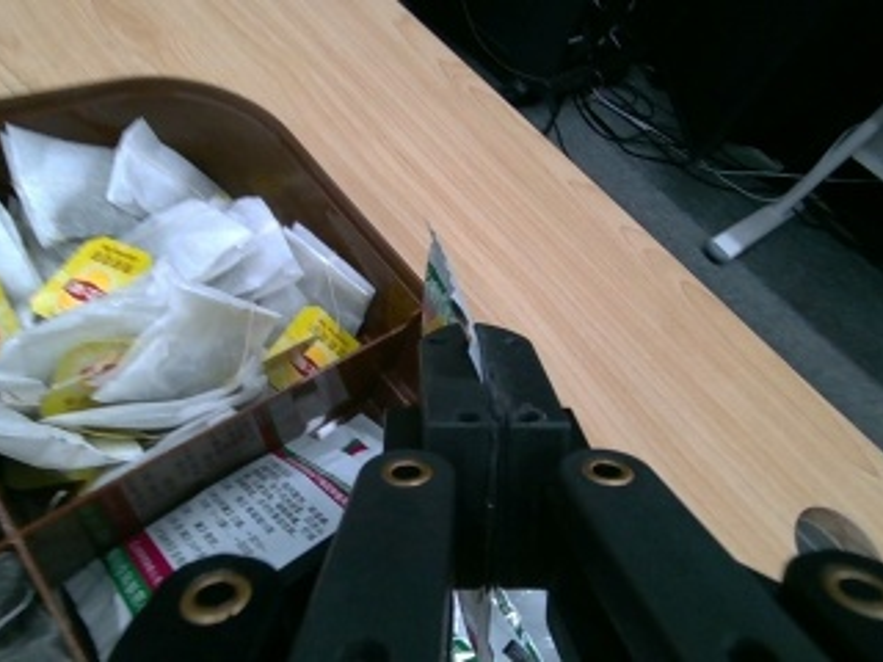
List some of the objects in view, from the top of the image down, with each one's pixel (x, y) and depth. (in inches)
1. tea bag: [147, 175], 8.3 in
2. tea bag: [62, 186], 7.6 in
3. tea bag: [194, 238], 7.5 in
4. tea bag: [269, 266], 7.8 in
5. tea bag: [329, 282], 8.2 in
6. tea bag: [205, 337], 7.0 in
7. white paper packet: [166, 415], 6.2 in
8. white printed packet: [271, 508], 6.7 in

